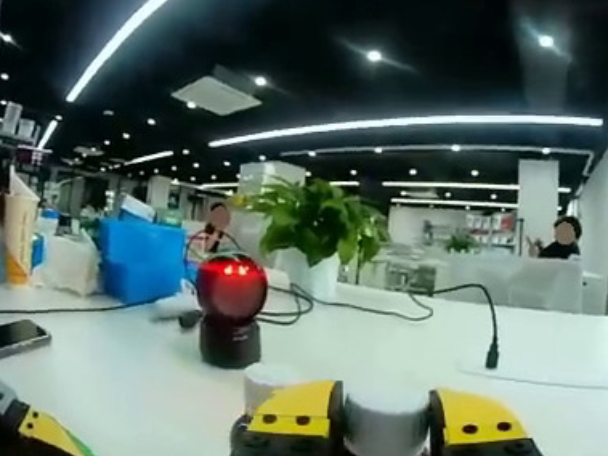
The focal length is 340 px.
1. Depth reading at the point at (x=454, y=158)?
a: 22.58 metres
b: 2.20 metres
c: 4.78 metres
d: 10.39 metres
c
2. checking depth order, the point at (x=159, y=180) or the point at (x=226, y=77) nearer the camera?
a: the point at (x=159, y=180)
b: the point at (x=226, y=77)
b
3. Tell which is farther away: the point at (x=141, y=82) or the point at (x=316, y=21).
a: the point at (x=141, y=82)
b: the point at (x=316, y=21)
a
